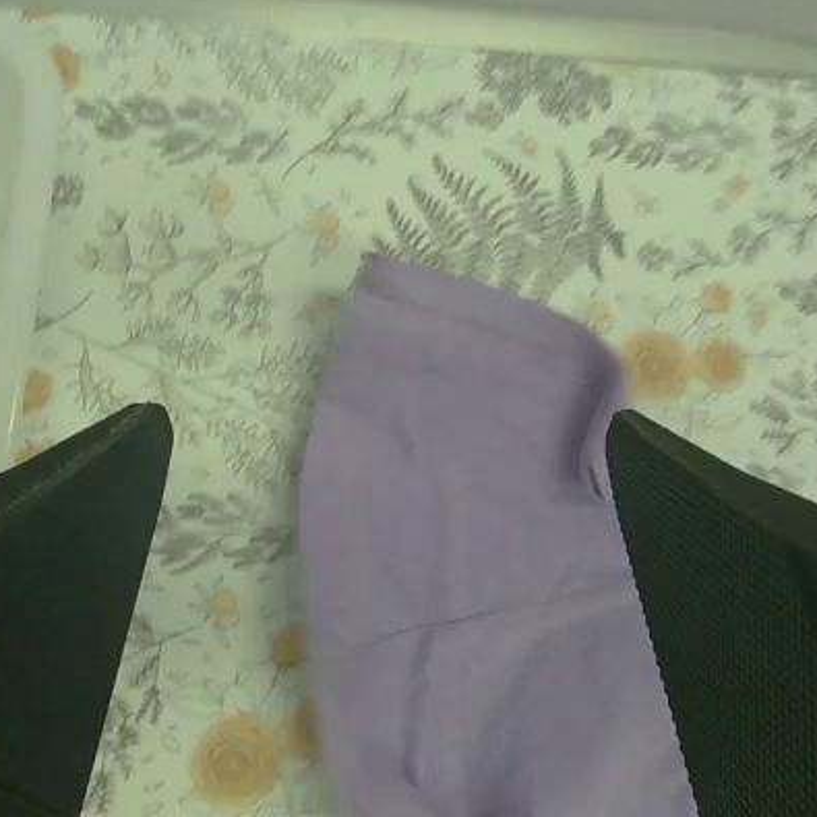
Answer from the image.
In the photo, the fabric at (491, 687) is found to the right of the gripper.
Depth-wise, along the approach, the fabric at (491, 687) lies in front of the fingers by 3.7 cm.
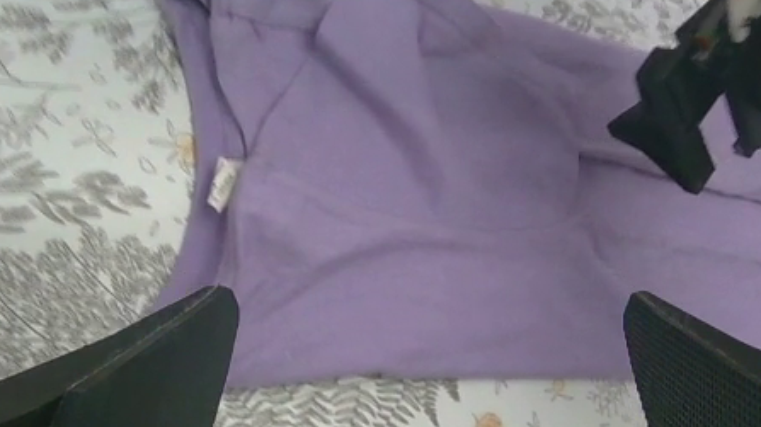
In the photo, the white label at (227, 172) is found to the left of the gripper.
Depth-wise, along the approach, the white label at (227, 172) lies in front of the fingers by 15.2 cm.
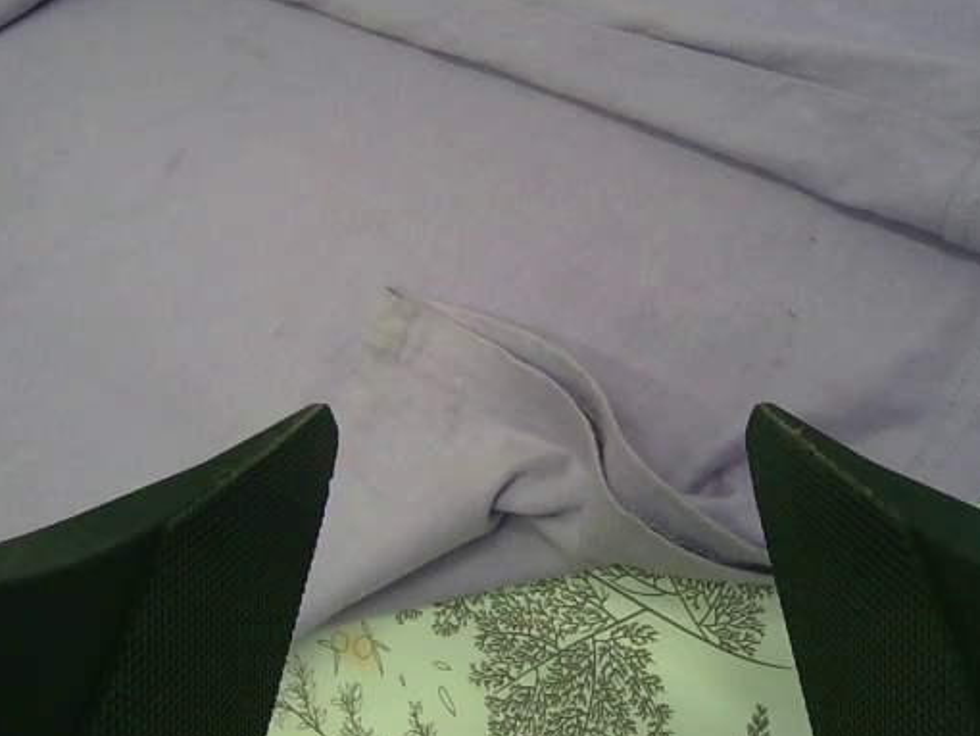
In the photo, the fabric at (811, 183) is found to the right of the gripper.
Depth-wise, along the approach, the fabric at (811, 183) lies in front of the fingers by 8.9 cm.
